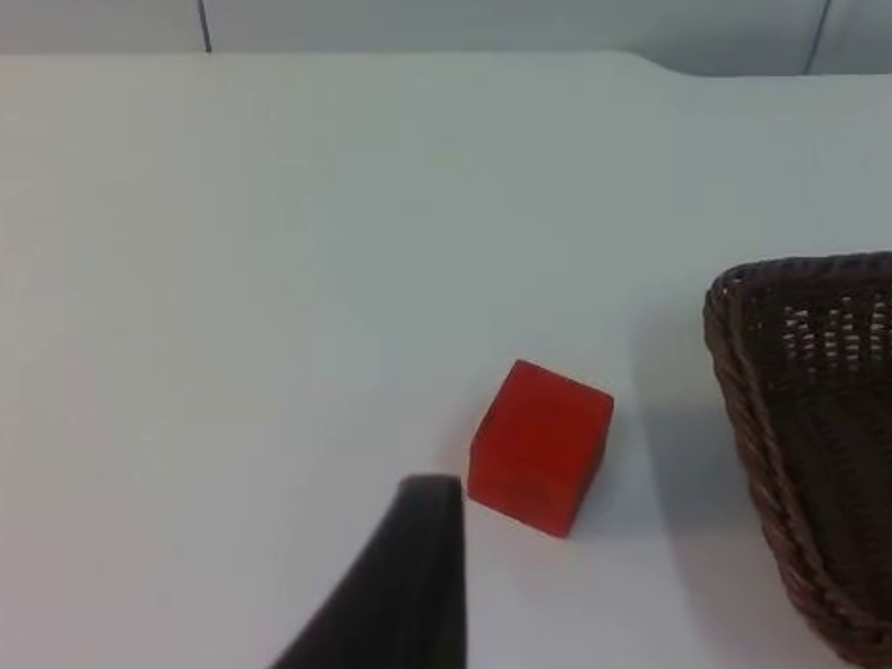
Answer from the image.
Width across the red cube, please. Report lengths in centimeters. 5.4 cm.
